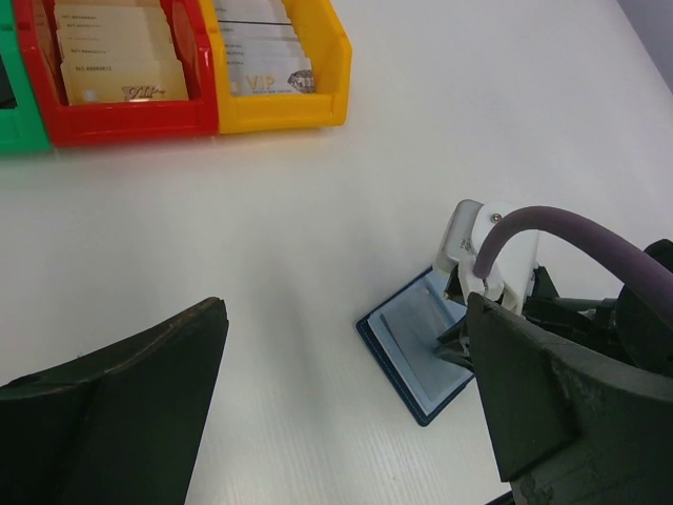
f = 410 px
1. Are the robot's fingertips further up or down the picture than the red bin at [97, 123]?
down
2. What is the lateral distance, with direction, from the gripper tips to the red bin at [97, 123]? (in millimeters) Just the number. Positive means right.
-185
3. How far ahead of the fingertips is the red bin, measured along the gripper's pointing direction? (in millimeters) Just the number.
185
